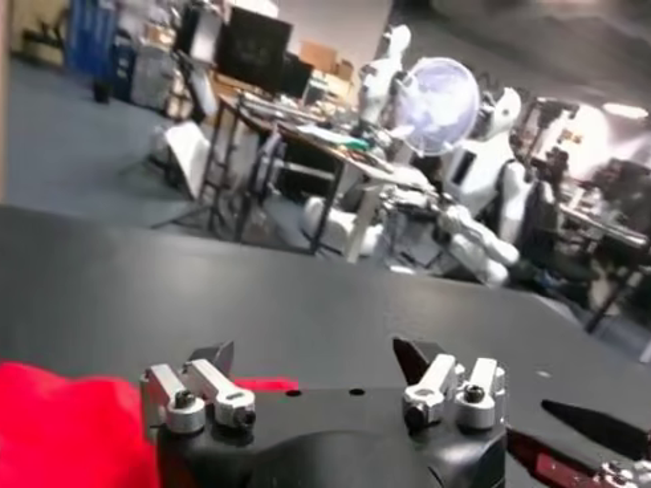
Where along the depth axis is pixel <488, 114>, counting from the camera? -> Maybe 1.991 meters.
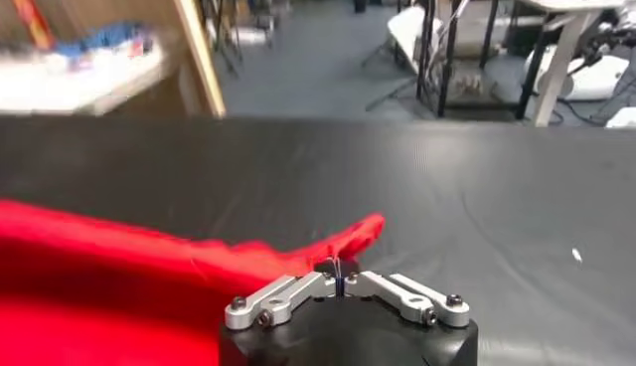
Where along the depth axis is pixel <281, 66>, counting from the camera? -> Maybe 3.383 meters.
